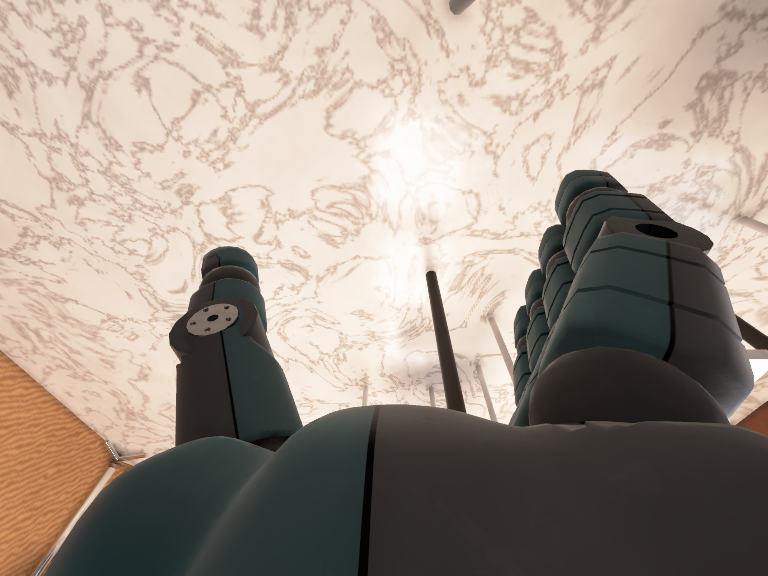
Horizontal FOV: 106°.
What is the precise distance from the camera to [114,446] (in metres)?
2.375

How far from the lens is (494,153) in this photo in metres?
1.010

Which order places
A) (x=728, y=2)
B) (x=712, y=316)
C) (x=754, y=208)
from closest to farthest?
1. (x=712, y=316)
2. (x=728, y=2)
3. (x=754, y=208)

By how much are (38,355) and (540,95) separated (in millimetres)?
2833

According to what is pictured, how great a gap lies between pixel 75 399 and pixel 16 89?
77.69 inches

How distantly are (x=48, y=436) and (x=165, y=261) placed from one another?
178.2cm

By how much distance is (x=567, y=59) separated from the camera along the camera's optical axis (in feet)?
2.808

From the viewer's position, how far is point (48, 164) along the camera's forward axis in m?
1.070

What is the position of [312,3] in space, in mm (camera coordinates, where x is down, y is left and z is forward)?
(-781, 196, 799)

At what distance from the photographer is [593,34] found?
822mm

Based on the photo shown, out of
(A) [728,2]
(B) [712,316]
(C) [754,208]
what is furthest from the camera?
(C) [754,208]

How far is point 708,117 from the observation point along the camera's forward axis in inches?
36.71

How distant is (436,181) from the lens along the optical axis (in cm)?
107.1

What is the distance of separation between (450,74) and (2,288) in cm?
223.1

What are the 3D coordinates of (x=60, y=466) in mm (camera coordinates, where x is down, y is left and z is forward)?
(1230, 2228, 2006)

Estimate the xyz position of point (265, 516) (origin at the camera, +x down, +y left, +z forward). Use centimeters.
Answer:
(2.0, 1.1, 2.6)

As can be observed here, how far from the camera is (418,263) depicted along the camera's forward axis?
1.280 m

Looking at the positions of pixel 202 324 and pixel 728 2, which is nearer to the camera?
pixel 202 324

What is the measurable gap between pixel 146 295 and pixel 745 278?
276.1cm

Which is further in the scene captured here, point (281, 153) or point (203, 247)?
point (203, 247)

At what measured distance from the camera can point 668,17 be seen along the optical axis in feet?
2.618

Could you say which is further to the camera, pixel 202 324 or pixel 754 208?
pixel 754 208

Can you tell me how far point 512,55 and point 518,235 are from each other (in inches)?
23.65
